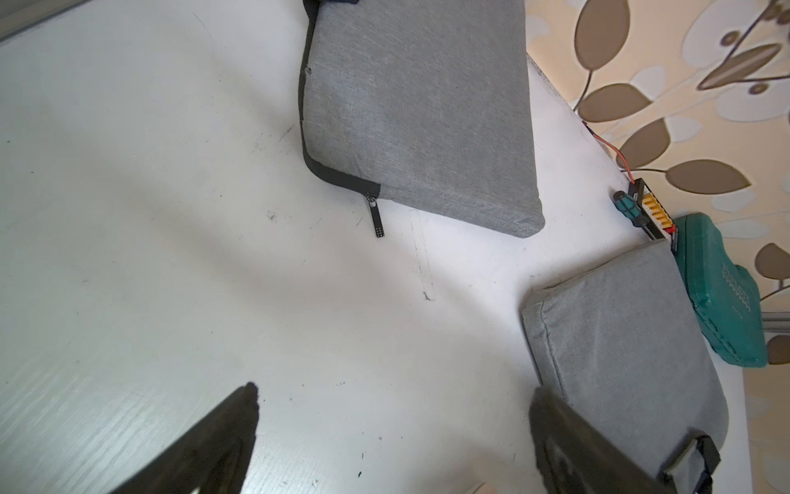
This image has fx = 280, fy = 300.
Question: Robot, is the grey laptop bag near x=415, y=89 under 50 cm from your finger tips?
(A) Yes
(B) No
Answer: (A) Yes

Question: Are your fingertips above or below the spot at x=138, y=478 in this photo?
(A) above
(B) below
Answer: (A) above

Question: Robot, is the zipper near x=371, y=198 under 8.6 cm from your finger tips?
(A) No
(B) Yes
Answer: (A) No

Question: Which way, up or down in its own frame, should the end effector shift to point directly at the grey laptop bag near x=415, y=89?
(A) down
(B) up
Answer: (B) up

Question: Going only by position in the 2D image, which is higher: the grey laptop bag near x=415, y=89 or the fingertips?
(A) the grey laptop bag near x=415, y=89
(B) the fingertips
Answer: (A) the grey laptop bag near x=415, y=89

